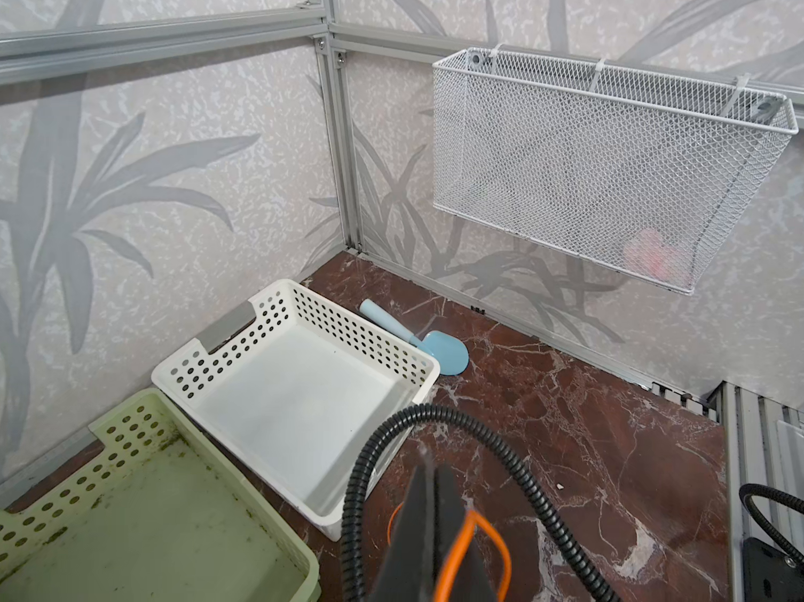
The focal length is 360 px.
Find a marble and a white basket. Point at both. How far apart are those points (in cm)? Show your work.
Marble: at (623, 456), depth ~ 46.8 cm
White basket: at (612, 163), depth ~ 38.6 cm
Offset across the image ~ 33.7 cm
Depth offset = 46.8 - 38.6 = 8.2 cm
Total distance = sqrt(offset across the image**2 + depth offset**2) = sqrt(33.7**2 + 8.2**2) = 34.7 cm
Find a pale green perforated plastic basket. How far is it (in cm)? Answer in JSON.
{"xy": [156, 525], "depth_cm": 38.9}
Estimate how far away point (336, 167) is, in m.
0.71
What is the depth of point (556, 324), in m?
0.67
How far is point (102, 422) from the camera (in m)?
0.39
